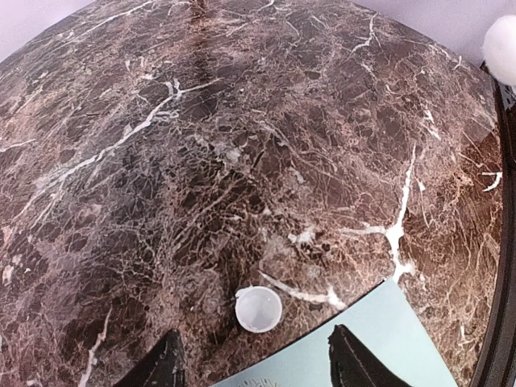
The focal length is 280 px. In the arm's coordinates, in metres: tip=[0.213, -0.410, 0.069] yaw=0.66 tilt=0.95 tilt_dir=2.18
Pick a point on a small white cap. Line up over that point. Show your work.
Small white cap: pixel (259, 308)
Spot straight below the gripper: (250, 342)
Gap right in the picture ≈ 0.004 m
Gap up in the picture ≈ 0.020 m
Picture right, in the arm's axes = (cos(yaw), sin(yaw)) = (cos(0.66), sin(0.66)) = (0.790, 0.613)
Picture up, in the arm's axes = (-sin(yaw), cos(yaw)) = (-0.613, 0.790)
Move = gap right × picture right + gap up × picture up = 0.004 × (0.790, 0.613) + 0.020 × (-0.613, 0.790) = (-0.009, 0.018) m
New position = tip + move = (0.213, -0.410) + (-0.009, 0.018) = (0.204, -0.392) m
Length of the move = √((-0.009)² + 0.018²) = 0.02012 m
Already lined up (within 0.02 m)? 0.02012 ≥ 0.02, so no
